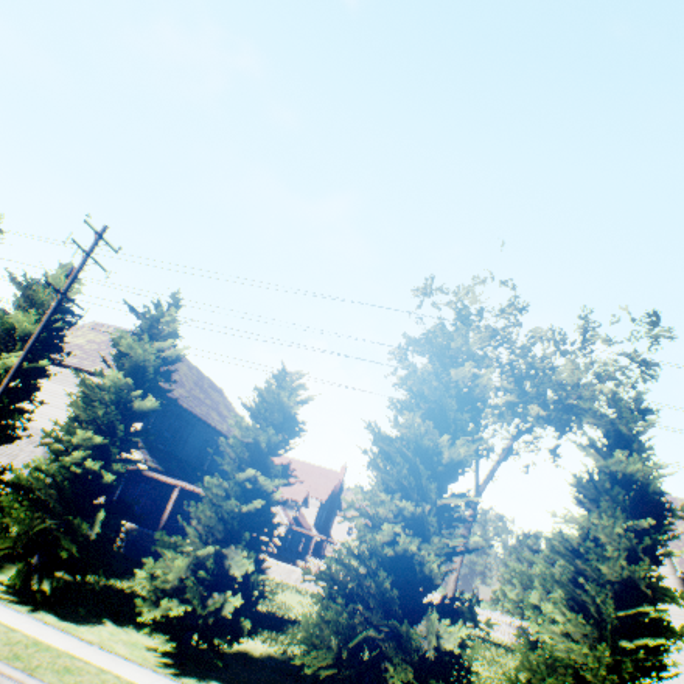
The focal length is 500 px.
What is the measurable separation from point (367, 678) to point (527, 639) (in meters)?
4.35

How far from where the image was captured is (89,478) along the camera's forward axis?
54.6 feet

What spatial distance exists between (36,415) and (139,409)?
12775 mm

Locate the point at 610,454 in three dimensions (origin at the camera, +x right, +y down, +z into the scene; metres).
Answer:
(8.09, 3.41, 14.64)

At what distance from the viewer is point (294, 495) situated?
5208 centimetres

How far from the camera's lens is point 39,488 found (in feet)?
55.6

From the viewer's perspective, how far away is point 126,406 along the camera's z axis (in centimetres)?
1744

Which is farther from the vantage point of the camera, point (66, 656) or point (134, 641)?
point (134, 641)

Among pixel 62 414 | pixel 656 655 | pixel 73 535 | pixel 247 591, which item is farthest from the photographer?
pixel 62 414

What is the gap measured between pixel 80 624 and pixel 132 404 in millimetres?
6558

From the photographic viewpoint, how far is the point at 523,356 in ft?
97.9

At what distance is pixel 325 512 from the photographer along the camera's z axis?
62878 mm

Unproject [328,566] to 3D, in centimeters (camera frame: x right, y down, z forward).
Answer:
(-33, 635, 1425)

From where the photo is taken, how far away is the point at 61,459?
16602 mm

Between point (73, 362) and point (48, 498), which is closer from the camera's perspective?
point (48, 498)

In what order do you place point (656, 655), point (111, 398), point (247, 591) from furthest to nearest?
1. point (111, 398)
2. point (247, 591)
3. point (656, 655)

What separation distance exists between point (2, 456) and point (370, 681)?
72.5 feet

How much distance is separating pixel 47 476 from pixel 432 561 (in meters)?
12.7

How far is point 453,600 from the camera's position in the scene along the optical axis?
14182 millimetres

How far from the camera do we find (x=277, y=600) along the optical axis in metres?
23.9

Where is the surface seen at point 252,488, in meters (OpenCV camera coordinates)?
(-2.66, 4.45, 15.33)

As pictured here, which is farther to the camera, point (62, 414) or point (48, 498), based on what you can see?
point (62, 414)

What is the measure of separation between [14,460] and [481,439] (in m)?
23.2
